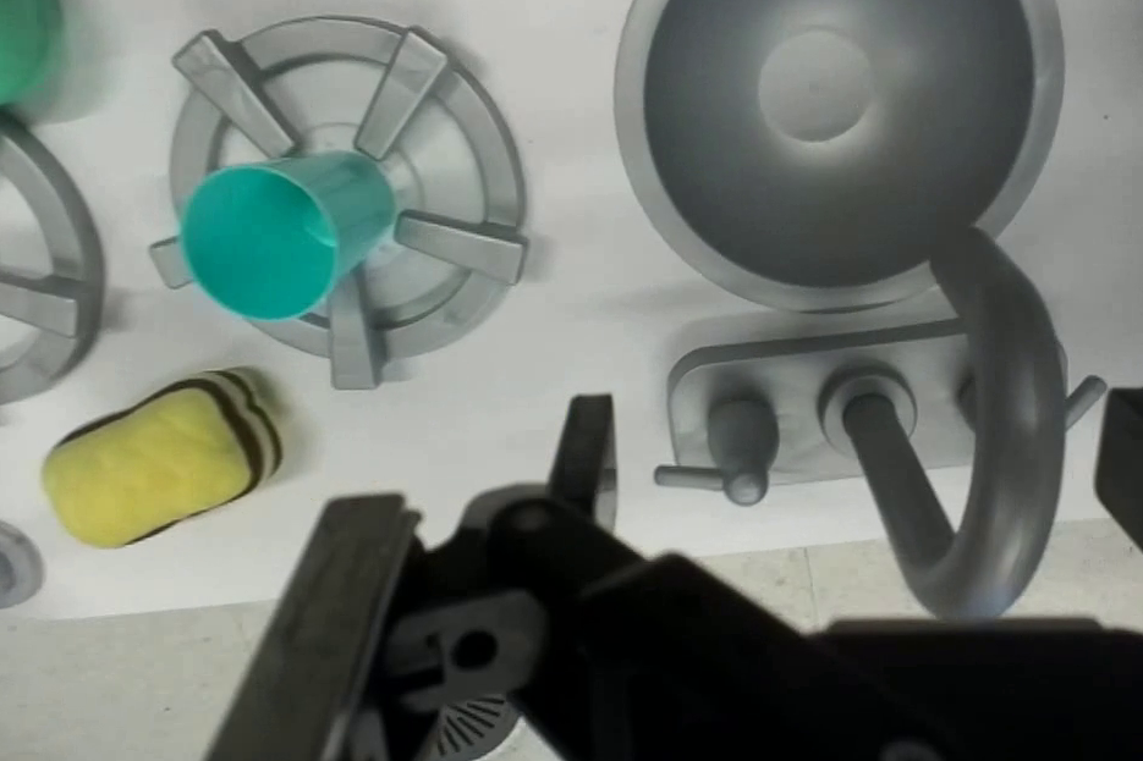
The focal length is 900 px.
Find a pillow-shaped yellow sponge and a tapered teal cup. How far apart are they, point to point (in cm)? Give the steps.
Pillow-shaped yellow sponge: pixel (153, 459), depth ≈ 34.2 cm
Tapered teal cup: pixel (347, 203), depth ≈ 30.1 cm
Gap in the image plane ≈ 12.9 cm
Depth gap = 34.2 − 30.1 = 4.1 cm
Total distance = √(gap in the image plane² + depth gap²) = √(12.9² + 4.1²) = 13.5 cm
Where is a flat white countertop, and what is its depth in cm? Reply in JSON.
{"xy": [580, 138], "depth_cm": 34.4}
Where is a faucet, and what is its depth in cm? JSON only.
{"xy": [1018, 444], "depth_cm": 18.3}
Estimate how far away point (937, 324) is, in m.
0.362
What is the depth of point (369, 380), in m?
0.360
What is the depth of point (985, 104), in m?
0.332
